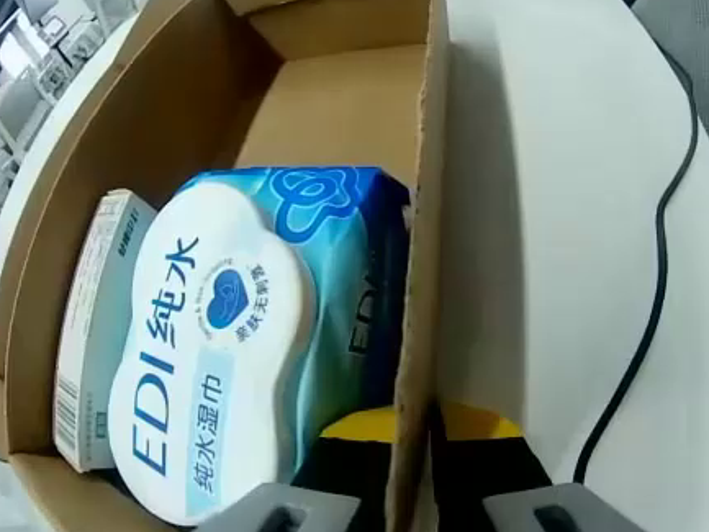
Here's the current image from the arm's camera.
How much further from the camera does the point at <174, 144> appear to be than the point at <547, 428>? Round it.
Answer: 7 cm
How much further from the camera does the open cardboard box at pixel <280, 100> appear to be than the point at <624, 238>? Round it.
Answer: 9 cm
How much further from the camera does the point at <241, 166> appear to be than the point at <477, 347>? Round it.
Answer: 7 cm
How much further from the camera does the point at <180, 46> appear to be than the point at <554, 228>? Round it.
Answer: 3 cm
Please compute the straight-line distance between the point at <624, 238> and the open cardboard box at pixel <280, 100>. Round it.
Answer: 21 cm
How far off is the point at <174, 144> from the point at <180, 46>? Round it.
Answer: 6 cm
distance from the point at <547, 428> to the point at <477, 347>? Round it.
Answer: 4 cm
